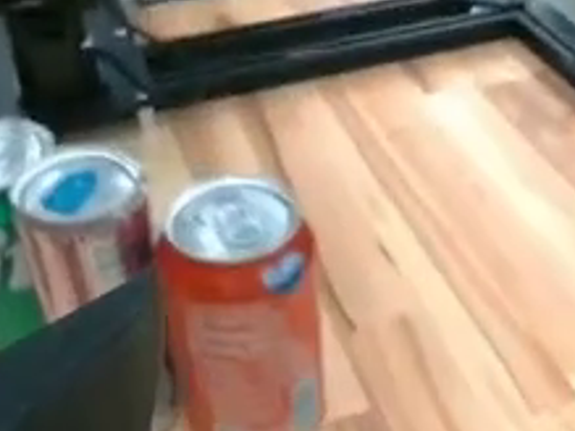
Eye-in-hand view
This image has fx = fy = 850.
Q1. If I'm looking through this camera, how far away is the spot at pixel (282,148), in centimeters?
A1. Roughly 59.0cm.

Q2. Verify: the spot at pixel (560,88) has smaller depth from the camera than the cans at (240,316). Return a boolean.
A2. False

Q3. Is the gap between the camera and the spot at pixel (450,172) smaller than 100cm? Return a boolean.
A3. True

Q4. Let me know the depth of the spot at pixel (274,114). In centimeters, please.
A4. Roughly 62.4cm.

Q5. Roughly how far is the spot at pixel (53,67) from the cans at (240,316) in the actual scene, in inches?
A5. Roughly 13.1in.

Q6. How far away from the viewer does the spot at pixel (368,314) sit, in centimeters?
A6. Roughly 46.3cm.

